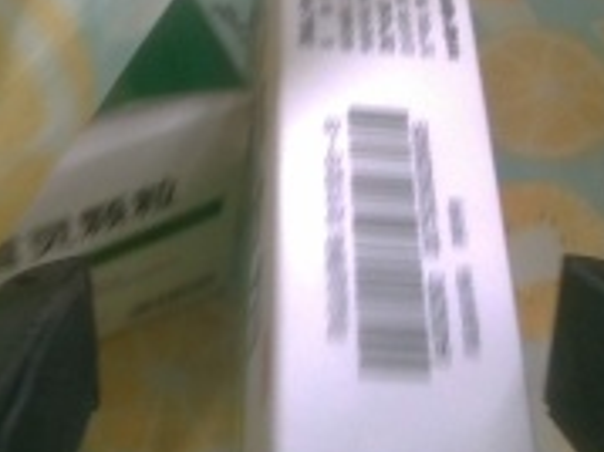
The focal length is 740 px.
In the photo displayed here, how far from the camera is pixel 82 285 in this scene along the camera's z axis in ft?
0.297

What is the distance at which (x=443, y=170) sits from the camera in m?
0.102

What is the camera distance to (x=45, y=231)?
11.0cm

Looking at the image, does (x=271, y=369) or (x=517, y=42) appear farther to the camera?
(x=517, y=42)

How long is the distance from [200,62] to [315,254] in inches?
1.86

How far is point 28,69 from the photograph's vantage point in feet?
0.279

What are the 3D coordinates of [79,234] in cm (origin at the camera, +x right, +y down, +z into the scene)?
(-3.9, 0.2, 12.6)

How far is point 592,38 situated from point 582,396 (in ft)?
0.592

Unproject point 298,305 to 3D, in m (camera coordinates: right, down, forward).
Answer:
(-0.001, 0.010, 0.091)

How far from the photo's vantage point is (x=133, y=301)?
158 millimetres

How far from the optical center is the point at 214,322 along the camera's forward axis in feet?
0.573

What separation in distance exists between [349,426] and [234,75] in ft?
0.220

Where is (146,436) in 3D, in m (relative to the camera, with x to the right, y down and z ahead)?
(-0.035, 0.047, 0.159)

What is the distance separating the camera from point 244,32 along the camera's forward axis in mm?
224

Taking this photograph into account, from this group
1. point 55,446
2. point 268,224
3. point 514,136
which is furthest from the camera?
point 514,136

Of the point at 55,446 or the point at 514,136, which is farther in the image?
the point at 514,136

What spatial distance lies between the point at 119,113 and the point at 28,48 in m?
0.032

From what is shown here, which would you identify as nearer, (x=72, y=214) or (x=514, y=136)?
(x=72, y=214)

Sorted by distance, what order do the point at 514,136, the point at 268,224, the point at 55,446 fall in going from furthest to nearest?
the point at 514,136 > the point at 268,224 > the point at 55,446

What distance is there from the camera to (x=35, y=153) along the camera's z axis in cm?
8.9

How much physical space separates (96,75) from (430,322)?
5.1 cm

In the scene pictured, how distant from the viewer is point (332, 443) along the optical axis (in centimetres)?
8.3

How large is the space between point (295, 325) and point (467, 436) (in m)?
0.024
